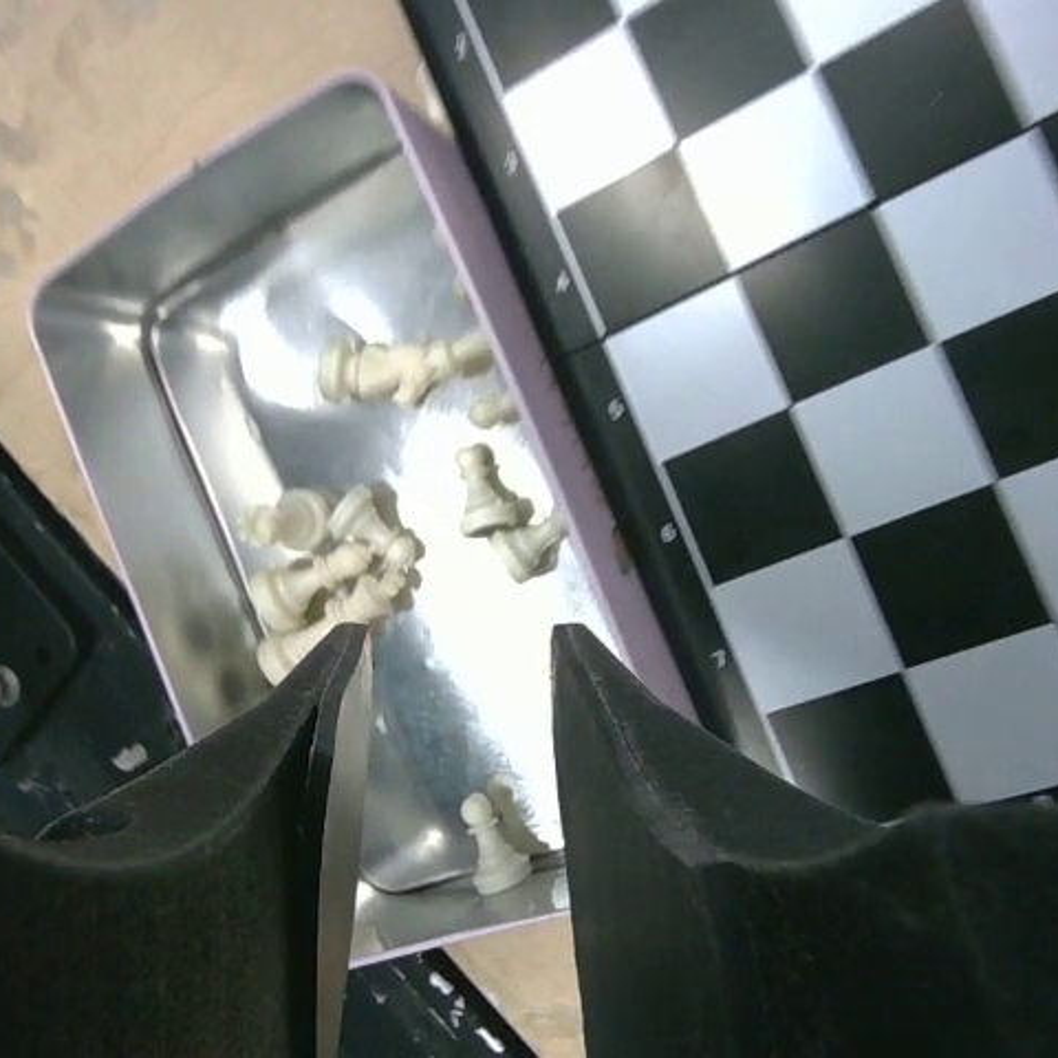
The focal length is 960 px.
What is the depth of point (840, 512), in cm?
21.0
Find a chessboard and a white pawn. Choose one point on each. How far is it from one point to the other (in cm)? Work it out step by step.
Chessboard: pixel (948, 247), depth ~ 19.7 cm
White pawn: pixel (285, 585), depth ~ 26.6 cm
Gap across the image ~ 16.7 cm
Depth gap = 26.6 - 19.7 = 6.9 cm
Distance = sqrt(gap across the image**2 + depth gap**2) = sqrt(16.7**2 + 6.9**2) = 18.1 cm
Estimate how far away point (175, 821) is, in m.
0.074
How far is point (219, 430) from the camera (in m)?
0.282
